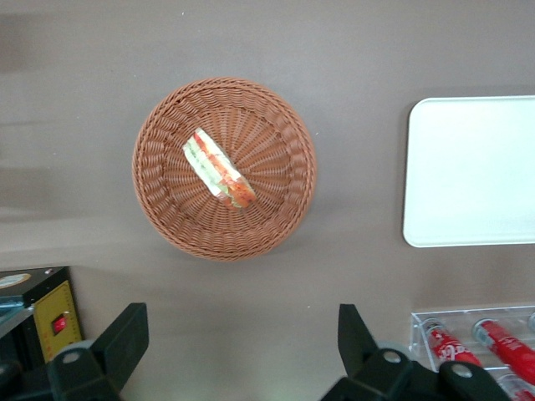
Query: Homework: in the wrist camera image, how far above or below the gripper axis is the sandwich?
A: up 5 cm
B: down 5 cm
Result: A
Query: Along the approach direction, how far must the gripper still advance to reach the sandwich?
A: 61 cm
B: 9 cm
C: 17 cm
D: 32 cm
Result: D
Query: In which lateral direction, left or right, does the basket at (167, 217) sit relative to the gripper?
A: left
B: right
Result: A
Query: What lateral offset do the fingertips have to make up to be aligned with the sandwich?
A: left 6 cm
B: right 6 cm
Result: A
